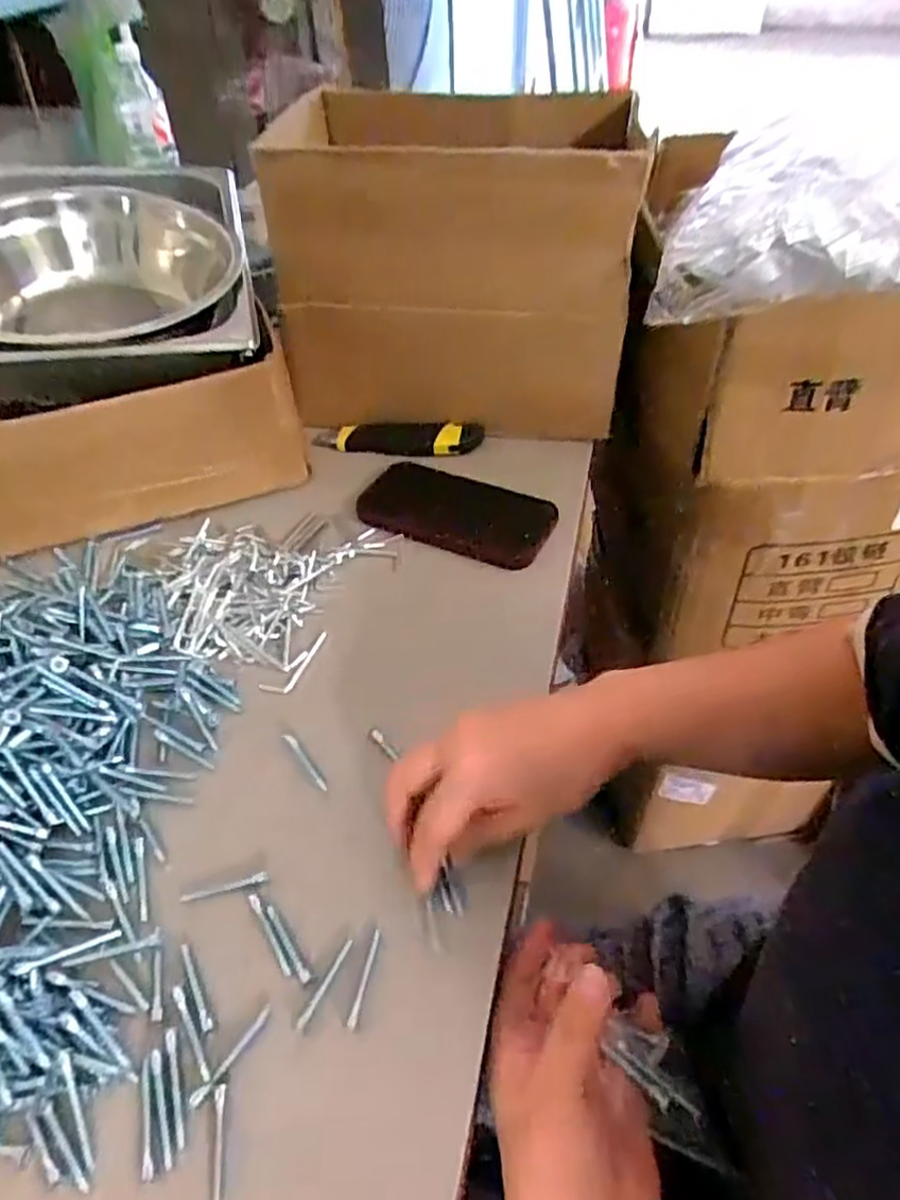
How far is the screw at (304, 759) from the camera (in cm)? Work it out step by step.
Edges: (285, 732), (327, 792)
True size across the view ~ 4.5 cm
Size in the image = sqrt((327 - 285)**2 + (792 - 732)**2) = 73 px
Focal length ~ 740 px
Depth = focal length * true size / size in the image = 740 * 4.5 / 73 = 45.6 cm
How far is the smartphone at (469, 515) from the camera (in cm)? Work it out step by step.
Edges: (364, 489), (546, 541)
True size across the view ~ 16.1 cm
Size in the image = sqrt((546 - 364)**2 + (541 - 489)**2) = 189 px
Depth = focal length * true size / size in the image = 740 * 16.1 / 189 = 63.0 cm
